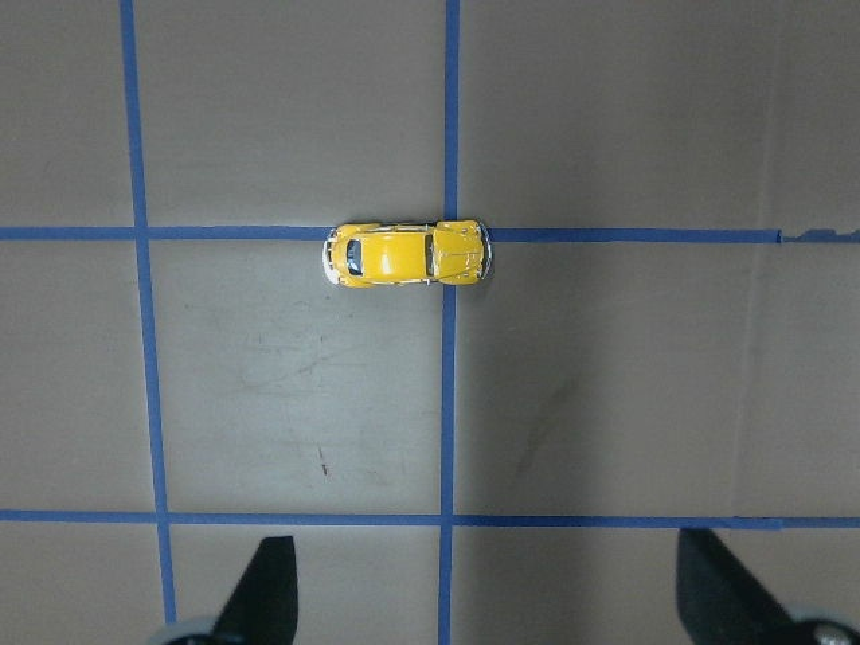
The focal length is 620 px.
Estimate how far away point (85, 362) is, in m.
0.50
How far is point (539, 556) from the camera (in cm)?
52.7
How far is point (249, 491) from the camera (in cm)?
51.9
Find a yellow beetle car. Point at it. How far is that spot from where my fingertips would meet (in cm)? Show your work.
Where the fingertips would meet: pixel (481, 548), depth ≈ 16.0 cm
Yellow beetle car: pixel (444, 251), depth ≈ 44.9 cm
Forward = object depth - fingertip depth = 44.9 - 16.0 = 28.9 cm
Right of the fingertips ≈ -0.5 cm
Down from the fingertips ≈ -11.0 cm
Total distance = √(forward² + right² + down²) = √(28.9² + (-0.5)² + (-11.0)²) = 30.9 cm
